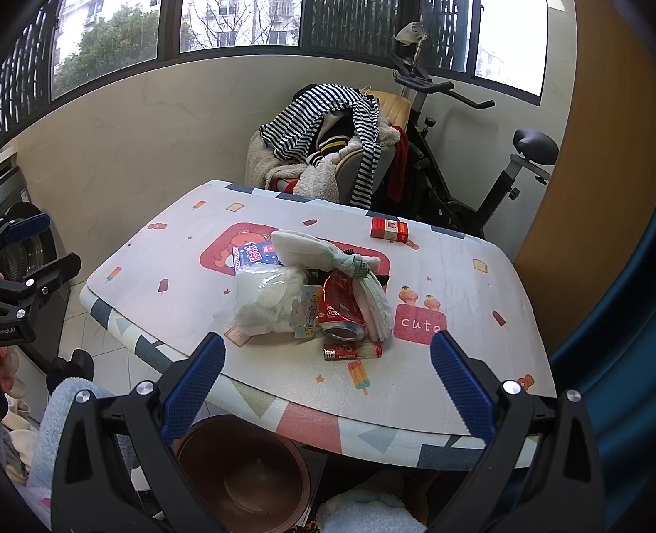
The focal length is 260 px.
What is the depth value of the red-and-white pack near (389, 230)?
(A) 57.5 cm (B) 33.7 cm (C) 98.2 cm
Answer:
A
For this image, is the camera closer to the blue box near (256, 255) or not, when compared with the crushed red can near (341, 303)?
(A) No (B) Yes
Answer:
A
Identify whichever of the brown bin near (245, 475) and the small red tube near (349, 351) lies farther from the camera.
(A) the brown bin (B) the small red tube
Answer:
A
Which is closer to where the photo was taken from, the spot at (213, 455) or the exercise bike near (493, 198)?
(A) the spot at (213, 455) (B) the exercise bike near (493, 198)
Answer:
A
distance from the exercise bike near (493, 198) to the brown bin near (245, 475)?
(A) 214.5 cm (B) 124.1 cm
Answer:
B
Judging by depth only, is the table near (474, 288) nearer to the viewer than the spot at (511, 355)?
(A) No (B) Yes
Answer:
A
